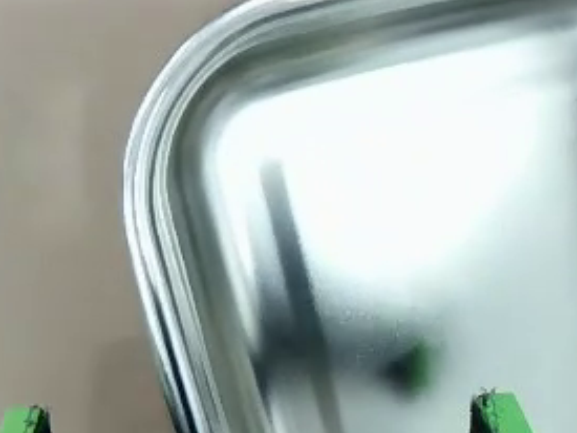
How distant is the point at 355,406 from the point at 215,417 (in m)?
0.032

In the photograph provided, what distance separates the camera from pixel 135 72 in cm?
15.3

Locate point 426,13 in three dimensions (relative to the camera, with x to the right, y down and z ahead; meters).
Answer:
(0.029, -0.043, 0.155)

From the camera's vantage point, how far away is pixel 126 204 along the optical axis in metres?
0.150

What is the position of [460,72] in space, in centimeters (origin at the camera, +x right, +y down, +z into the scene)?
(3.7, -3.1, 16.1)

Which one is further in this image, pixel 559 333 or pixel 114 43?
pixel 559 333

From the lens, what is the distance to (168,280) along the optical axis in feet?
0.501

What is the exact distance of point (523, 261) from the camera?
17.0 cm

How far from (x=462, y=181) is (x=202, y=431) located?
79 millimetres

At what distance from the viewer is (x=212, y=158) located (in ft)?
0.513

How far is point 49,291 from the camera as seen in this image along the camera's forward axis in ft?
0.519

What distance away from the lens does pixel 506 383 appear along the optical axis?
174 millimetres

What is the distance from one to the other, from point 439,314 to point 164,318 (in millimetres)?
61

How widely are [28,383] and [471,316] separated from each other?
101mm

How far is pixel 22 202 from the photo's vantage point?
0.154 meters

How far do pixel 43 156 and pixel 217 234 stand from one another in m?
0.040

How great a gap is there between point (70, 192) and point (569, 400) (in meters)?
0.128

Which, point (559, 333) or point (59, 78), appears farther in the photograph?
point (559, 333)

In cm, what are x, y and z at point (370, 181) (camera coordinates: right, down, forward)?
(1.7, -0.7, 16.2)

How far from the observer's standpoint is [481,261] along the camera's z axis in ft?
0.552
